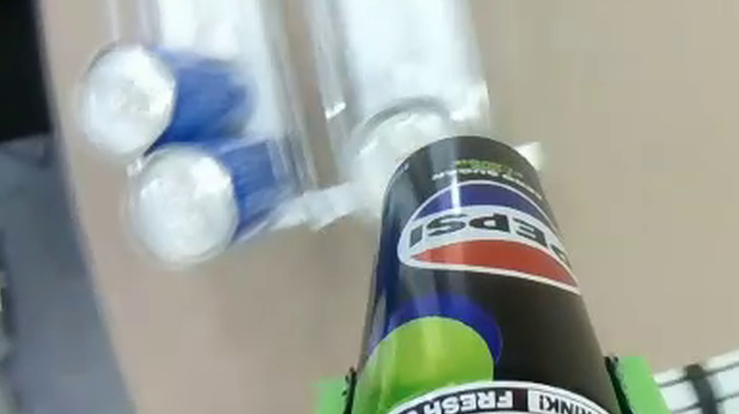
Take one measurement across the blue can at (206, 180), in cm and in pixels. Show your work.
True span ≈ 5.0 cm
Edges: (202, 141), (215, 254)
Span in pixels = sqrt((215 - 202)^2 + (254 - 141)^2) = 114 px
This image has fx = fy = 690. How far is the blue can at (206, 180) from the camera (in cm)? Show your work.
Depth = focal length * true span / span in pixels = 690 * 5.0 / 114 = 30.3 cm
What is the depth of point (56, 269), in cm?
132.9
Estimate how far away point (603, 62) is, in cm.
42.3
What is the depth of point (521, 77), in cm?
42.2
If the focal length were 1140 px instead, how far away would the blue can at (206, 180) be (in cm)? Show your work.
Depth = focal length * true span / span in pixels = 1140 * 5.0 / 114 = 50.0 cm
